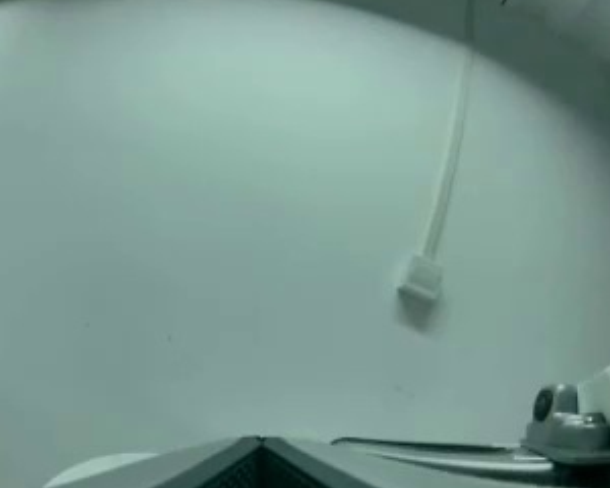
Range to pixel (x=120, y=330)? -> 67.1 cm
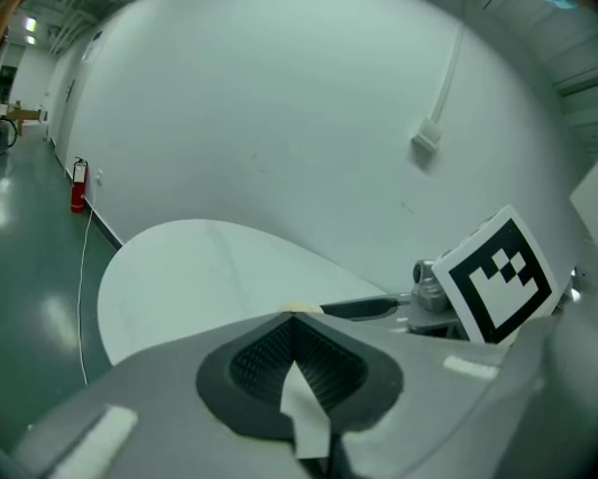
Range to pixel (x=196, y=128)? -> 55.7 cm
